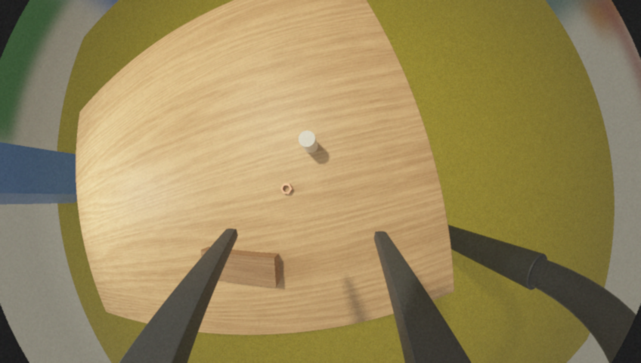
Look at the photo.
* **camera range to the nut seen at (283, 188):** 33.3 cm
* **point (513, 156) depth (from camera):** 116.2 cm
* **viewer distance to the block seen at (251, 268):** 31.1 cm
